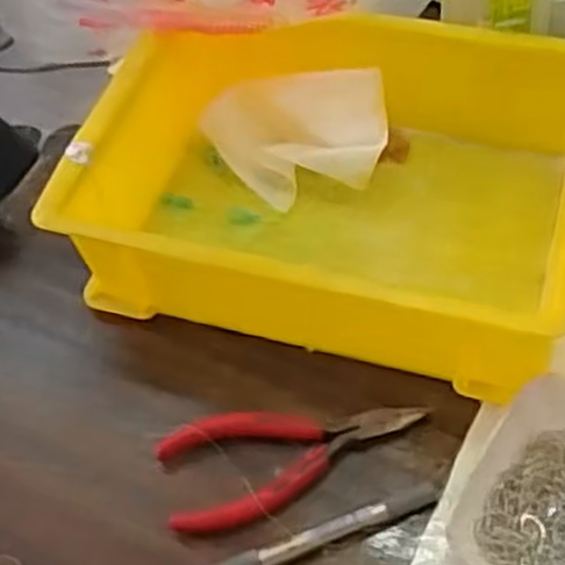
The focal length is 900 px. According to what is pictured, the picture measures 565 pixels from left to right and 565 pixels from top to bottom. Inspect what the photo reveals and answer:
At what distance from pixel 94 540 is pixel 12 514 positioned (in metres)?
0.040

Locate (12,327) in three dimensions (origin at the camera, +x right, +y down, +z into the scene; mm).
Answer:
(-137, 22, 466)

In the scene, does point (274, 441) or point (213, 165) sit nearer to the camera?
point (274, 441)

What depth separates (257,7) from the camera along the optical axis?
445 mm

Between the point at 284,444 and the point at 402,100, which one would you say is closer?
the point at 284,444

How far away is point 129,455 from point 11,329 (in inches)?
3.86

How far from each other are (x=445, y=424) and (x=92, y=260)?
18.5 cm

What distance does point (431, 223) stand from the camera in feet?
1.559

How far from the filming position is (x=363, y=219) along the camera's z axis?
47.8cm

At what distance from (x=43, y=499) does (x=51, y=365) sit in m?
0.069

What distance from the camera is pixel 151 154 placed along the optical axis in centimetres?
47.6

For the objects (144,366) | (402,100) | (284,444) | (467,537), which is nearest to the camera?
(467,537)

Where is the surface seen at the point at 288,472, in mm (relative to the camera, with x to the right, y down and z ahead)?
(3, 82, 391)

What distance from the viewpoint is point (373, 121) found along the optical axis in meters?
0.468

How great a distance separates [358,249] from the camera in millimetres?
467

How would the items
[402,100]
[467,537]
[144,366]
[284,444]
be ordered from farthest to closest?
[402,100] → [144,366] → [284,444] → [467,537]

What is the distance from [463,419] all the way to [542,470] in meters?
0.040

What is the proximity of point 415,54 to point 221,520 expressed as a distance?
0.256m

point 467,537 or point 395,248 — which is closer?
point 467,537

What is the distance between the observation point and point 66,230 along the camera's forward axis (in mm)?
412

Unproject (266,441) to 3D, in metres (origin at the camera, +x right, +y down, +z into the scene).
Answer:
(-0.007, 0.070, 0.402)

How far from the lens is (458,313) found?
0.389 meters

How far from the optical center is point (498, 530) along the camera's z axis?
0.362 m
